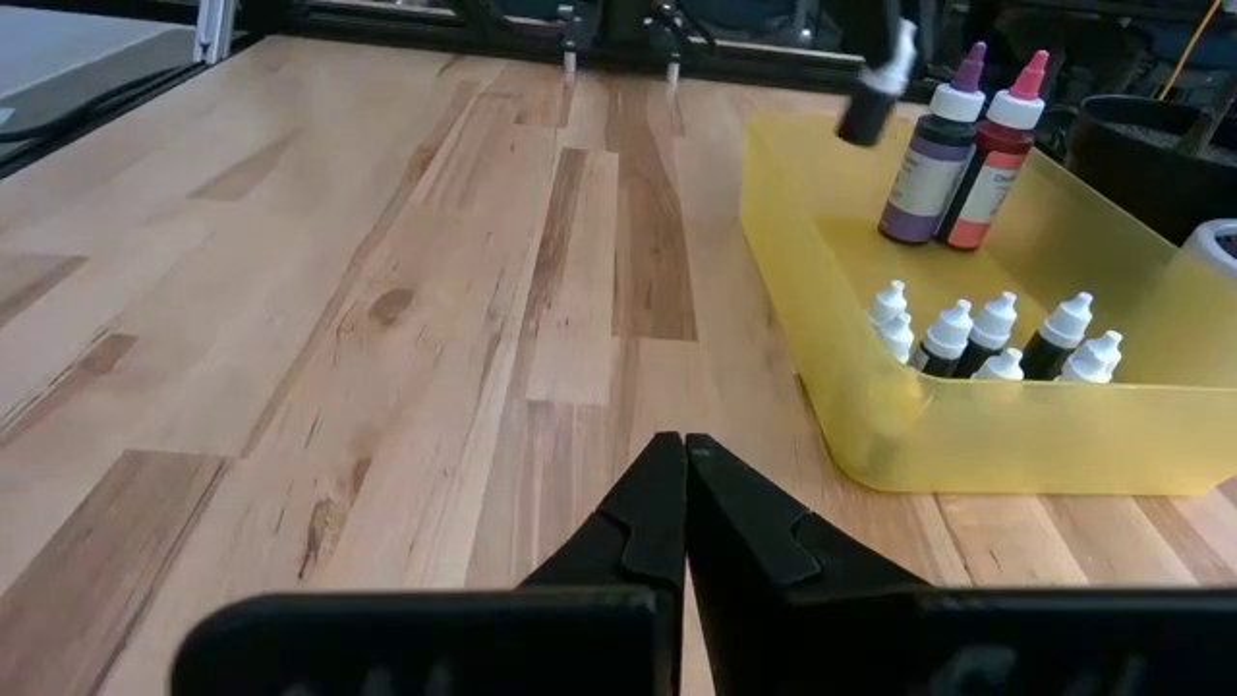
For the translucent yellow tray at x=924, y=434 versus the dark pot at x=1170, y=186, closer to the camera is the translucent yellow tray.
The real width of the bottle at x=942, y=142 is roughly 1.5 in.
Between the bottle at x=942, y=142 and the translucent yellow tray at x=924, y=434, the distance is 8.9 in.
